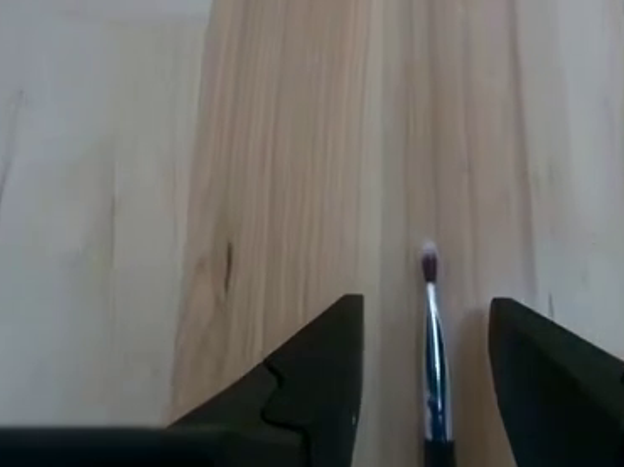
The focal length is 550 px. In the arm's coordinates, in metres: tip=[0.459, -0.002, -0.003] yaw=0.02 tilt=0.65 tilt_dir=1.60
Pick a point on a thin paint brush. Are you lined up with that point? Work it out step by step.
Thin paint brush: pixel (430, 361)
Spot straight below the gripper: (426, 322)
Offset right in the image: about 0.001 m
Offset up in the image: about -0.008 m
Image right, in the arm's axes = (cos(yaw), sin(yaw)) = (cos(0.02), sin(0.02)) = (1.000, 0.020)
Image up, in the arm's axes = (-sin(yaw), cos(yaw)) = (-0.020, 1.000)
Move = offset right * image right + offset up * image up = 0.001 * (1.000, 0.020) + (-0.008) * (-0.020, 1.000) = (0.001, -0.008) m
Target = tip + move = (0.459, -0.002) + (0.001, -0.008) = (0.460, -0.010) m
Distance to move = sqrt(0.001^2 + (-0.008)^2) = 0.008 m
Lined up (within 0.02 m)? 0.008 < 0.02, so yes
